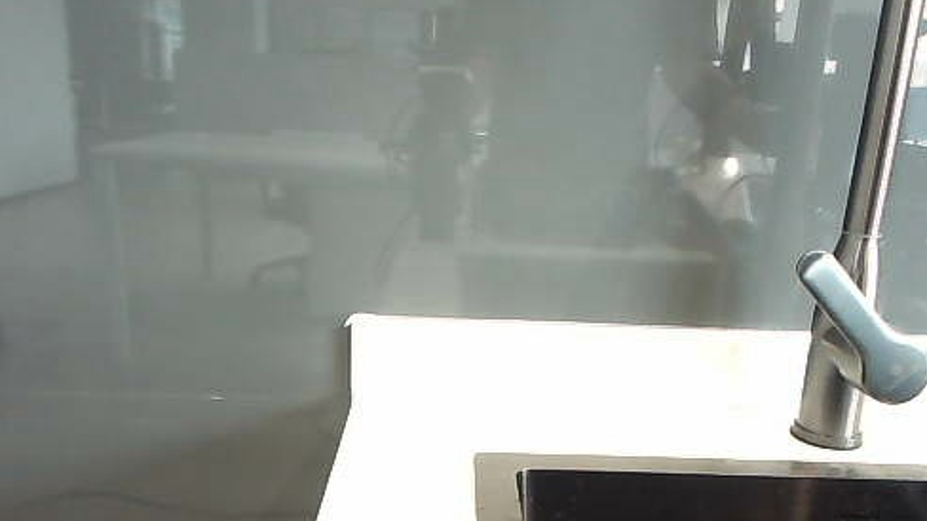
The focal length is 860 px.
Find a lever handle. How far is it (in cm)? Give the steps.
Location: (884, 362)
Edge pixels: (796, 271), (914, 394)
Apparent span = √((914 − 796)² + (394 − 271)²) = 170 px
Physical span ≈ 10.1 cm
Depth = focal length × physical span / apparent span = 860 × 10.1 / 170 = 51.1 cm
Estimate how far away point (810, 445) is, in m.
0.593
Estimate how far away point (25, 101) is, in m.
0.585
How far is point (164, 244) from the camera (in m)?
0.619
